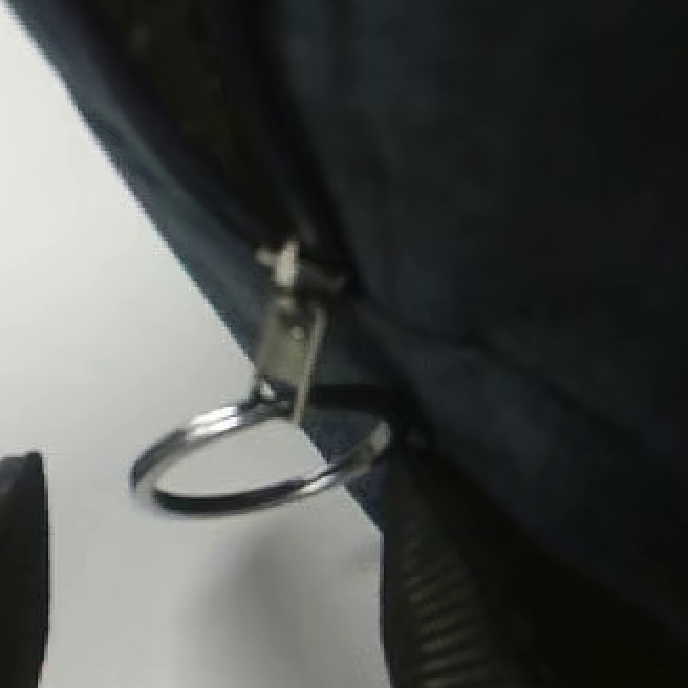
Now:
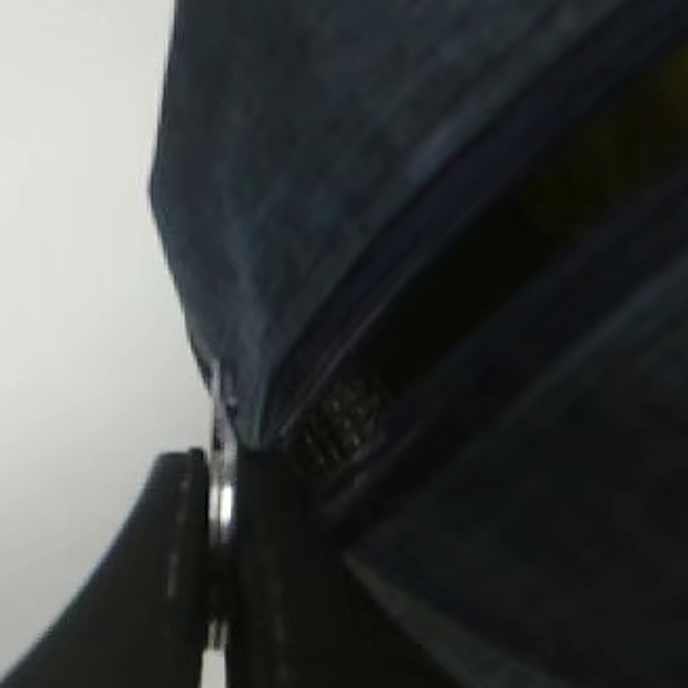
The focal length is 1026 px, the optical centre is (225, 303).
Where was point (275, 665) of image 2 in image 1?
on the gripper
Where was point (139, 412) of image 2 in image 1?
[120, 336]
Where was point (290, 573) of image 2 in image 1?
on the gripper
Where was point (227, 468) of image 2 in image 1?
on the gripper
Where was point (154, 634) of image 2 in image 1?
on the gripper
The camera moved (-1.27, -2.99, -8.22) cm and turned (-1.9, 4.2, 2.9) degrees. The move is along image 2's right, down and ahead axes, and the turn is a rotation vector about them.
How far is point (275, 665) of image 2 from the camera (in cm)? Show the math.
Same point in image 1: it moves with the camera, so can't triangulate
Depth by eye ≈ 7.6 cm
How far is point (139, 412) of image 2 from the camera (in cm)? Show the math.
Same point in image 1: (120, 336)
Lens distortion: small
Corrected for the turn = (120, 336) rotated by (1.9, -4.2, -2.9) degrees = (44, 309)
Parallax in y = 309 - 412 = -103 px
Pixels from centre = 309 - 303 = 6 px
Depth = (focal length · move down - pixels from centre · move ahead) / parallax = (1026 · (-2.99) - 6 · (-8.22)) / (-103) = (-3067.74 - (-49.32)) / (-103) = -3018.42 / (-103) = 29.3 cm
